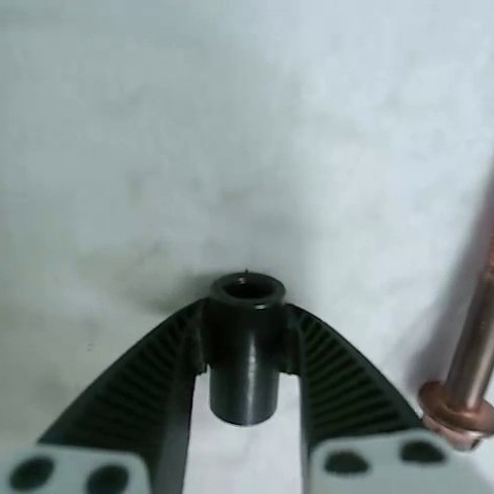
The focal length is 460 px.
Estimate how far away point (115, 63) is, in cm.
11.0
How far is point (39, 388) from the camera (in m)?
0.149
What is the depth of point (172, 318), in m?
0.120
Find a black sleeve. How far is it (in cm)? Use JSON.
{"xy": [246, 355], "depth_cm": 12.3}
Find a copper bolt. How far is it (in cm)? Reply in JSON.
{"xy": [490, 309], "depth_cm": 12.8}
